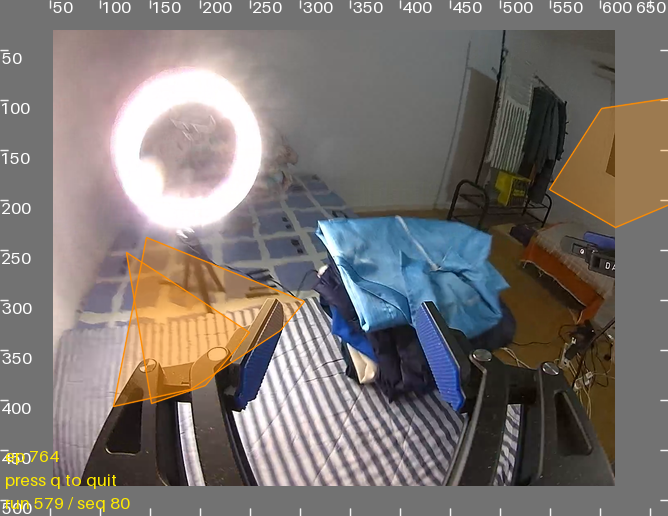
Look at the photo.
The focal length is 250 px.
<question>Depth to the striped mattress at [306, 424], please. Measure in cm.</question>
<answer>Close to 35.4 cm.</answer>
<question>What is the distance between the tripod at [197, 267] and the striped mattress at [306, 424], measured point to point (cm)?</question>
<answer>That's roughly 38.4 cm.</answer>
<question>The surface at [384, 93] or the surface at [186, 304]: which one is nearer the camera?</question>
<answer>I'd say the surface at [186, 304].</answer>
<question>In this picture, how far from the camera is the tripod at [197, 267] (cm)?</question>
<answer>Around 50.0 cm.</answer>
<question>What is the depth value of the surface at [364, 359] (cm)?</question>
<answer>Its depth is about 38.9 cm.</answer>
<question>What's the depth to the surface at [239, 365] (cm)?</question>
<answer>That's 7.3 cm.</answer>
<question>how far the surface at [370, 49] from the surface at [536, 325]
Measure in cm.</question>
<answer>Around 197.2 cm.</answer>
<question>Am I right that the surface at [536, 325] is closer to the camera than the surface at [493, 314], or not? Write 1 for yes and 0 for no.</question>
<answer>0</answer>
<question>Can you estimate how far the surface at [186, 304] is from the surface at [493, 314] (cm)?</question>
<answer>I'd say 65.2 cm.</answer>
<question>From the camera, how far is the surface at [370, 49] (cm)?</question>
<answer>Its depth is about 124.4 cm.</answer>
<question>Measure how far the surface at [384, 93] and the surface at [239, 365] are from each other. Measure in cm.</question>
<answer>It's about 185.7 cm.</answer>
